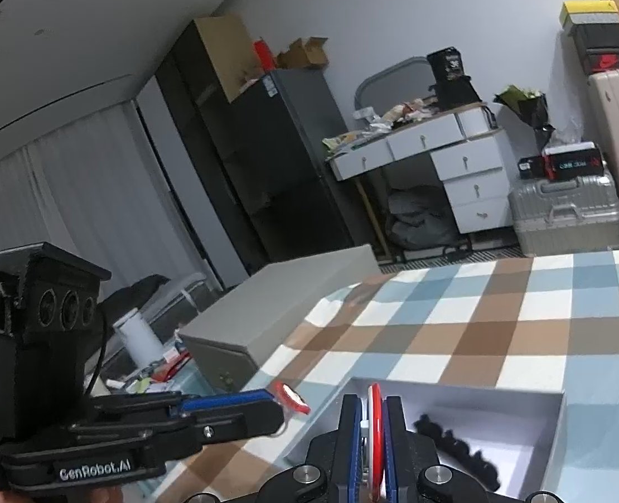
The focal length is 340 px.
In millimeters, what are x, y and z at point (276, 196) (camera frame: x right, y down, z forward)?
(-240, -391, 2420)

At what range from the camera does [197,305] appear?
181.1 centimetres

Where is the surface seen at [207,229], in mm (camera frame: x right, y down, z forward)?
(-977, -235, 3207)

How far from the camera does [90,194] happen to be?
303.5 centimetres

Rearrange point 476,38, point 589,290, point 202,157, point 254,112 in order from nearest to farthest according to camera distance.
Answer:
point 589,290 → point 476,38 → point 254,112 → point 202,157

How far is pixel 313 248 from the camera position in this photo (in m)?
2.446

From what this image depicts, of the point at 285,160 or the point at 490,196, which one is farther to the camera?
the point at 285,160

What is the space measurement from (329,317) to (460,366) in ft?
0.975

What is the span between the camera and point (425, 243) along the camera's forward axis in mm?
1914

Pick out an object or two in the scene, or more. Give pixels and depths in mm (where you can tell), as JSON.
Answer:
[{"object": "box", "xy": [550, 434]}, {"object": "round red-and-white disc", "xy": [375, 440], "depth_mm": 90}]

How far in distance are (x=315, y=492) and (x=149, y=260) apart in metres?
3.694

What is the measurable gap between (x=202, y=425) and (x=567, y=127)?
1.778 metres

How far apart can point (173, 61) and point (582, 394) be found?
3.298 metres

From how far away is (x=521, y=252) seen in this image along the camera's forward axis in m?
1.373

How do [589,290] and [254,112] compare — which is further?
[254,112]

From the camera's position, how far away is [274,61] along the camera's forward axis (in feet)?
7.642

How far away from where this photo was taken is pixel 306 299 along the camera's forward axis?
24.16 inches

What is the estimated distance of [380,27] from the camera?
187.4cm
